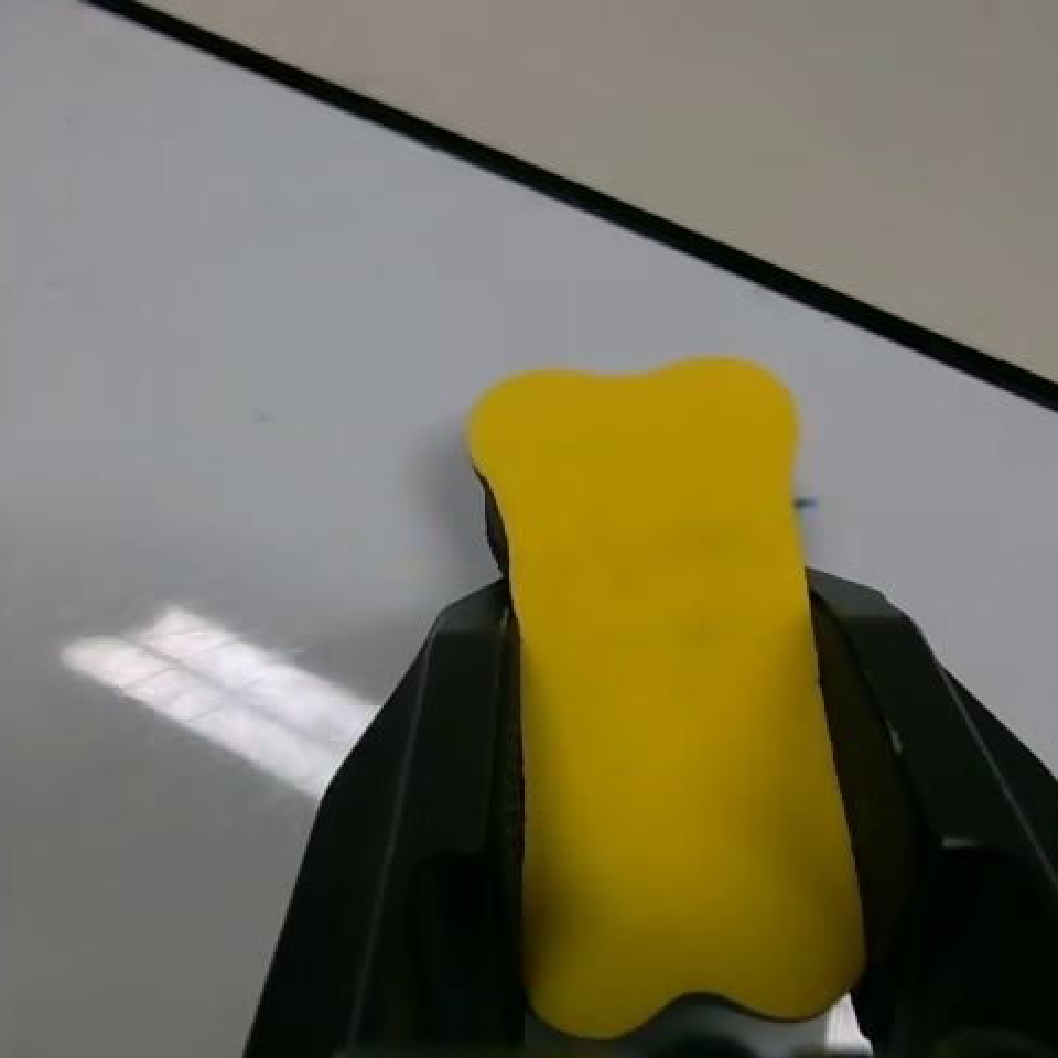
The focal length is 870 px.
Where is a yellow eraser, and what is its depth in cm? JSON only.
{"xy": [671, 686], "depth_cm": 8.3}
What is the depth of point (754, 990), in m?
0.07
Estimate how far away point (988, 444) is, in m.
0.12
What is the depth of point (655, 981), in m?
0.07
